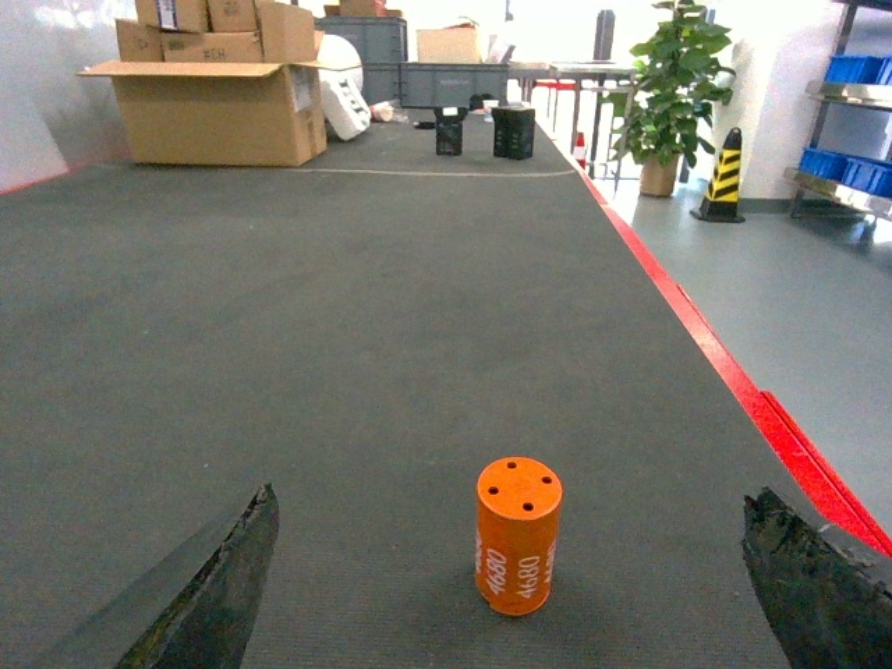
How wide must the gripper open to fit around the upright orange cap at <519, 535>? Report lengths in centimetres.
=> 4.1 centimetres
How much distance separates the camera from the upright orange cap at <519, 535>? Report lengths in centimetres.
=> 27.5 centimetres
